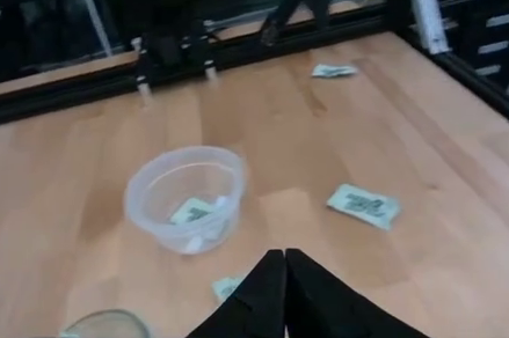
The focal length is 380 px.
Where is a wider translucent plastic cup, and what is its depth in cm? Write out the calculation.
Pixel: (187, 188)
Opposite edges: (173, 249), (193, 147)
Apparent span = sqrt((193 - 173)^2 + (249 - 147)^2) = 104 px
Real span ≈ 9.8 cm
Distance from the camera = focal length * real span / apparent span = 380 * 9.8 / 104 = 35.8 cm
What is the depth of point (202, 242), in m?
0.318
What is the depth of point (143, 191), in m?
0.340
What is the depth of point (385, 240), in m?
0.311
